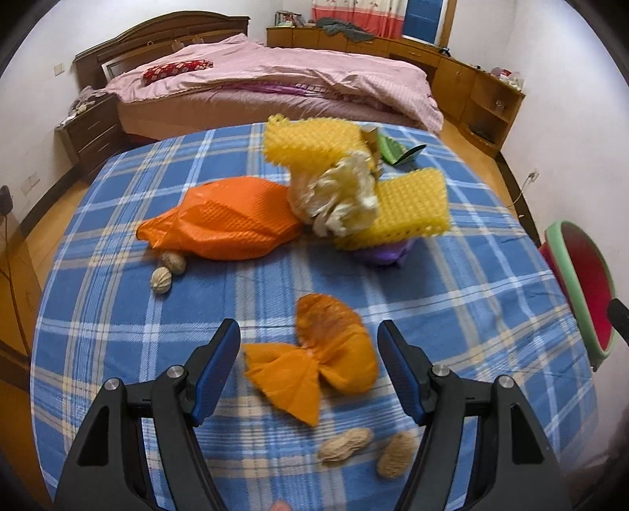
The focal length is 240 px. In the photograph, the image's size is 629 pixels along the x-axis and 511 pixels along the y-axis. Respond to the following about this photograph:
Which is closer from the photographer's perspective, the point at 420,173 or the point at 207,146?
the point at 420,173

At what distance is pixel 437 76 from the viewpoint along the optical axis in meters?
1.91

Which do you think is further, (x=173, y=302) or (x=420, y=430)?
(x=173, y=302)

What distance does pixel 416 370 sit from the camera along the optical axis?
0.247 ft

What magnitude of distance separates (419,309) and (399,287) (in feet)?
0.07

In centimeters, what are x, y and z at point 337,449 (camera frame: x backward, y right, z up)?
(-9.3, 1.3, -9.4)

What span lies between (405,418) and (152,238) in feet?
0.69

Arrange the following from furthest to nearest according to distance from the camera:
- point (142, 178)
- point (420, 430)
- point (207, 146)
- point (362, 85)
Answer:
point (362, 85), point (207, 146), point (142, 178), point (420, 430)

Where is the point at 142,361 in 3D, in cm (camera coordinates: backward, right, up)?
(-11.8, -10.9, -6.5)

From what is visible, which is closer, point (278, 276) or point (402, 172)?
point (278, 276)

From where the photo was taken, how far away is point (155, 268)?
15.9cm

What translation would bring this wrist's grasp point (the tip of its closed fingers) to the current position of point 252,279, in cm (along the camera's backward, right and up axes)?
(-3.0, -4.0, 2.2)

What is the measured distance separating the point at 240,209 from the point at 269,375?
0.11m

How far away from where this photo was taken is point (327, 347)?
116 mm

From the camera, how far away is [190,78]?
846 mm

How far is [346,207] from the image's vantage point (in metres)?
0.15

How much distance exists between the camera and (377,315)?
0.497 feet

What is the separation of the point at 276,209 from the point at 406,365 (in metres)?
0.14

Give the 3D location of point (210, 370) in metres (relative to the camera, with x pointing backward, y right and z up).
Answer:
(-0.077, -0.037, -0.041)

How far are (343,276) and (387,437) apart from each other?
111 mm

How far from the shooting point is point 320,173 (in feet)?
0.51

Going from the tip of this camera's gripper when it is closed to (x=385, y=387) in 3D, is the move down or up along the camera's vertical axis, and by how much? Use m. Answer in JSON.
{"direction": "down", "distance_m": 0.040}

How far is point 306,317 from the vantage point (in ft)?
0.42

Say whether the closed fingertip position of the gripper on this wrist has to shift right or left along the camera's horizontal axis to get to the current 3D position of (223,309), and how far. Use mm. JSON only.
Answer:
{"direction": "left", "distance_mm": 56}

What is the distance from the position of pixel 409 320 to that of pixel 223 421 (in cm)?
13.1

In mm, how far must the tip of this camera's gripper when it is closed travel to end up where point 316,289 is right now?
33

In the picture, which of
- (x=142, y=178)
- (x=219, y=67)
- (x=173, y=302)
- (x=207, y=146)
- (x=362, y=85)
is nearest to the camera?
(x=173, y=302)
